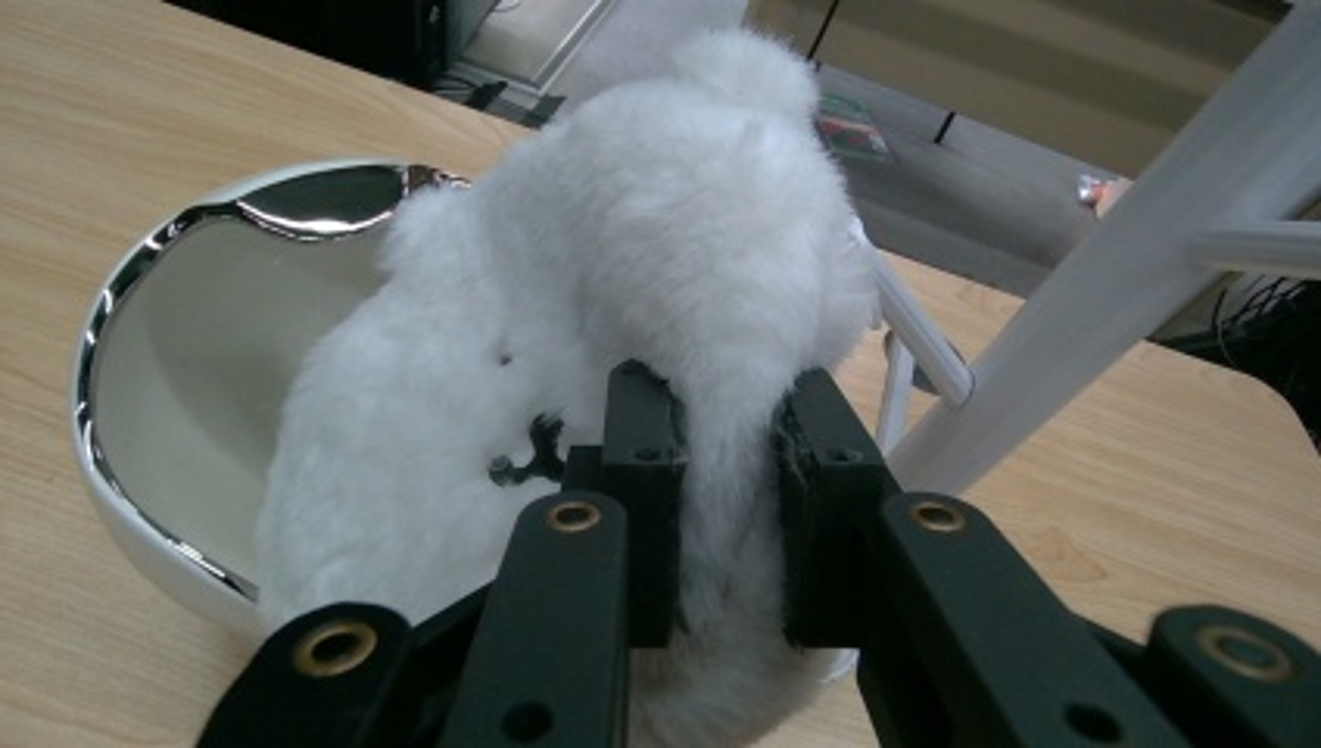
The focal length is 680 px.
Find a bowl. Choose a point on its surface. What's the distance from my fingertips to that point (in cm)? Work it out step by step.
Where the fingertips would meet: pixel (712, 413), depth ≈ 11.2 cm
Bowl: pixel (169, 388), depth ≈ 19.2 cm
Forward = object depth - fingertip depth = 19.2 - 11.2 = 8.0 cm
Right of the fingertips ≈ -14.9 cm
Down from the fingertips ≈ -0.2 cm
Total distance = sqrt(forward^2 + right^2 + down^2) = sqrt(8.0^2 + (-14.9)^2 + (-0.2)^2) = 16.9 cm
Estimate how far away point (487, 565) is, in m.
0.105
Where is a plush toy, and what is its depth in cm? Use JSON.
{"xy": [624, 313], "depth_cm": 10.1}
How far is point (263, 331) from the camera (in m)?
0.203
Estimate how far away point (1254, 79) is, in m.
0.097
